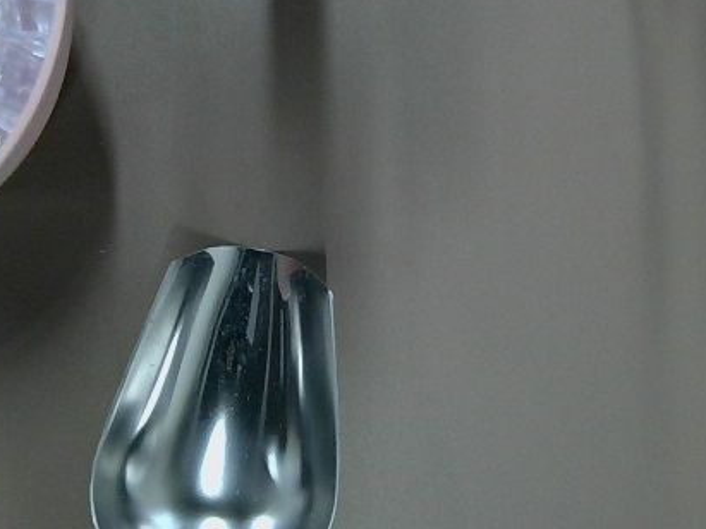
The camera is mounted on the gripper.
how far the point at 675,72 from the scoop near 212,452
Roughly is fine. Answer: 10 in
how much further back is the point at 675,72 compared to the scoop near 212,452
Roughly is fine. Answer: 2 in
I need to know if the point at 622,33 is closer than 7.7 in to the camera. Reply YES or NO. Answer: NO
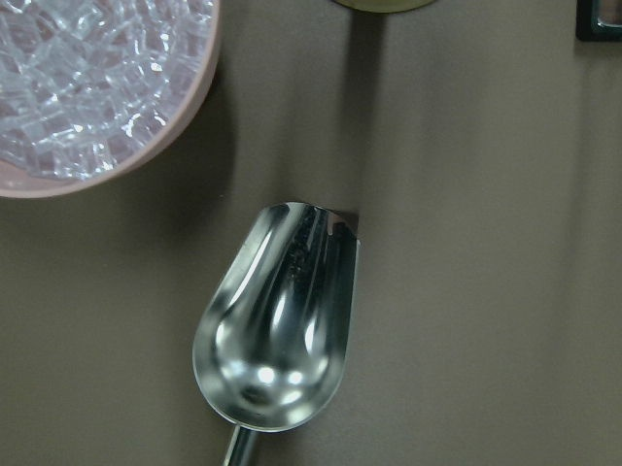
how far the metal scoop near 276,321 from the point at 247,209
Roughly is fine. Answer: 3 in
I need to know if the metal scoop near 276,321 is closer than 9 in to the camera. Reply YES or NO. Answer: NO
